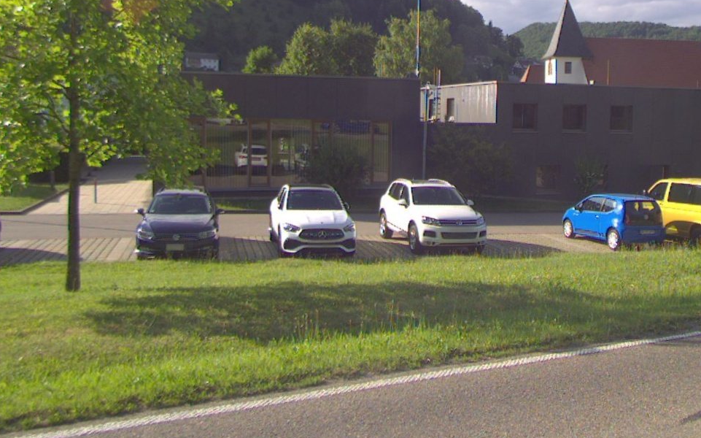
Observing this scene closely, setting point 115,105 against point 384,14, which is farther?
point 384,14

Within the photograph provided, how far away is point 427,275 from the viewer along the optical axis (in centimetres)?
1043

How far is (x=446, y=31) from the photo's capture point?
72.5 meters

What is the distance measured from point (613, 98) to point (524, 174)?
5.76 meters

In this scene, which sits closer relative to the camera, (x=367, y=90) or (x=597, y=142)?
(x=367, y=90)

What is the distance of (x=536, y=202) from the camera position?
30.0 meters

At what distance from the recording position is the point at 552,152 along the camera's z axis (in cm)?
3254

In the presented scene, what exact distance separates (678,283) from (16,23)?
924 cm

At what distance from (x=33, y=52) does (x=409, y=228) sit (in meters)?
11.2

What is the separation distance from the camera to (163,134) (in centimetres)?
934

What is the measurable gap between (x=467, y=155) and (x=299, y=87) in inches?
295

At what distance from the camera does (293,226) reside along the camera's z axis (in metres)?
17.1

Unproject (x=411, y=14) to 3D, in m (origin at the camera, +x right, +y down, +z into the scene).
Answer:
(6.27, -20.27, 72.48)

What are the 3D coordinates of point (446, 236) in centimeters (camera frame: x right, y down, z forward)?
(242, 41, 1793)

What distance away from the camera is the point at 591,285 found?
946 cm

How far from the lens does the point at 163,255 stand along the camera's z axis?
644 inches

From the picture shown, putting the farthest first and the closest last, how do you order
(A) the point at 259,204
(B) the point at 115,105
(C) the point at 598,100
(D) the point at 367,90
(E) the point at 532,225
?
1. (C) the point at 598,100
2. (D) the point at 367,90
3. (A) the point at 259,204
4. (E) the point at 532,225
5. (B) the point at 115,105

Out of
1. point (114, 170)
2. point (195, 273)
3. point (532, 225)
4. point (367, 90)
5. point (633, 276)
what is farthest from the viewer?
point (114, 170)

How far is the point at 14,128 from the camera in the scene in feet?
28.9

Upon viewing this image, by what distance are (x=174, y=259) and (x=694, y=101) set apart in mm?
28026

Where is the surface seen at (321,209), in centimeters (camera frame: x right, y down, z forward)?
(-67, -24, 1770)

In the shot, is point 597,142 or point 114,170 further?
point 114,170

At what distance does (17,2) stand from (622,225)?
15.8 metres
